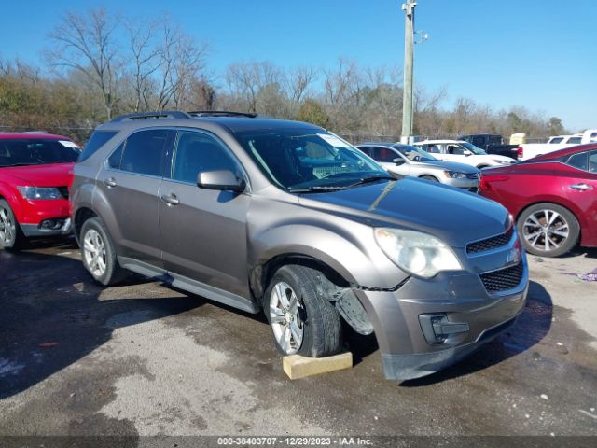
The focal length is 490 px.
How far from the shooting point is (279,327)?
3.66 meters

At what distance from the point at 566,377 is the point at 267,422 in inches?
81.8

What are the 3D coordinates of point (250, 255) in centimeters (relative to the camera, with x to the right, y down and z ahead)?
(-36, 23, 364)

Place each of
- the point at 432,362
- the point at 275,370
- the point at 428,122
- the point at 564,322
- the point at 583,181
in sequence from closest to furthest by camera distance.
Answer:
1. the point at 432,362
2. the point at 275,370
3. the point at 564,322
4. the point at 583,181
5. the point at 428,122

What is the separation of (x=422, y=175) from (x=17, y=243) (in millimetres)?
9636

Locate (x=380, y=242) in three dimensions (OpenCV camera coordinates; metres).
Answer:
(0.50, 0.11, 3.00)

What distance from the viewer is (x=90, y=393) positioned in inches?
127

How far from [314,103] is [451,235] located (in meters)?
42.1

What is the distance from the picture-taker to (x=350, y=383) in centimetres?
332

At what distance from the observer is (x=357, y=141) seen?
33.1 meters

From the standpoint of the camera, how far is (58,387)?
10.9 ft

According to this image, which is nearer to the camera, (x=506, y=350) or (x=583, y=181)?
(x=506, y=350)

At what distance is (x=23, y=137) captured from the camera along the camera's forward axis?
7848 mm

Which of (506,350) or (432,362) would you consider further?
(506,350)

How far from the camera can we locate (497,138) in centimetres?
3120

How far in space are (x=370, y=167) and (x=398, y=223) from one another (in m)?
1.54

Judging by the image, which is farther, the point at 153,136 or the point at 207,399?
the point at 153,136

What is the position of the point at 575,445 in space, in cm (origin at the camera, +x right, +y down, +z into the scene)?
(148, 119, 263)

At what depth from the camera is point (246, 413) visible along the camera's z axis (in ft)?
9.82

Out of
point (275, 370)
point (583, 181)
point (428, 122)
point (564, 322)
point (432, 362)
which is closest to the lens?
point (432, 362)

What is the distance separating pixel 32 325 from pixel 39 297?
839mm

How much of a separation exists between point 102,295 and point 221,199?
2.19 metres

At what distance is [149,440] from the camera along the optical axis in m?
2.74
